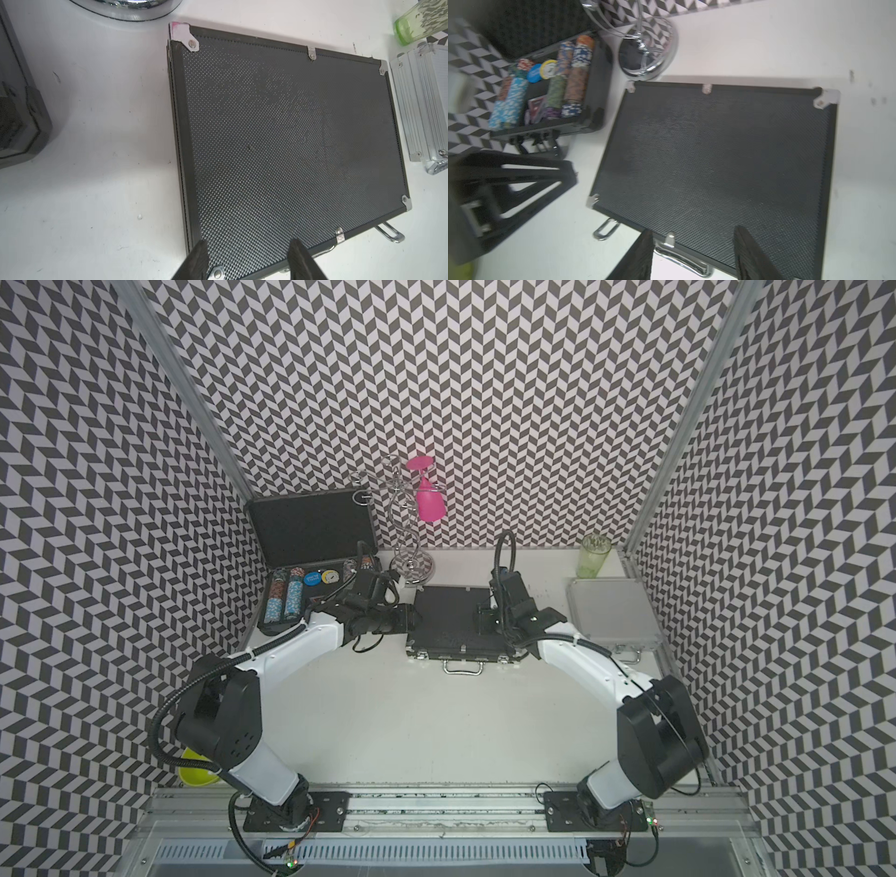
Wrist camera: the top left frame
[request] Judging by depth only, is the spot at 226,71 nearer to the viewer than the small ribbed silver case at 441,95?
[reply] yes
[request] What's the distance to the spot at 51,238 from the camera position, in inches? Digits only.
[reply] 5.9
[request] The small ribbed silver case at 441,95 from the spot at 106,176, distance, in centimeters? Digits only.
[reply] 52.9
